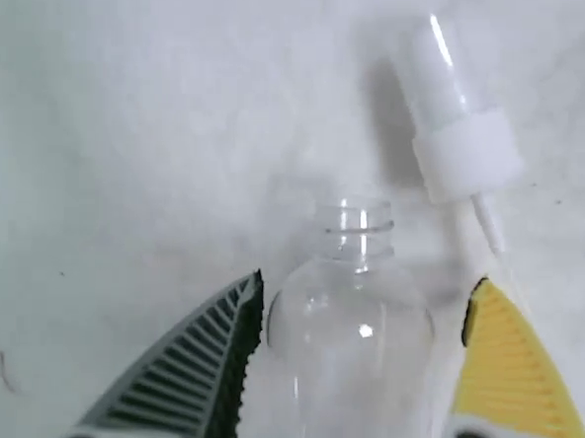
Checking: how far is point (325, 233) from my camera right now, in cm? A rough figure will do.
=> Point (325, 233) sits about 13 cm away.
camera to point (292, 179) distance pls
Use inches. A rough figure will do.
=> 5 in, roughly.
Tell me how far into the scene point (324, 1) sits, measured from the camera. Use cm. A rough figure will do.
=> The camera is 12 cm from point (324, 1).
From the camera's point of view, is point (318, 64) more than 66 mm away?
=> Yes.
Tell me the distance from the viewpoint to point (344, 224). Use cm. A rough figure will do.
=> Approximately 13 cm.
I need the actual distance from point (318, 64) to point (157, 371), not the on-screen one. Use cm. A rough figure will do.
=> It's about 9 cm.
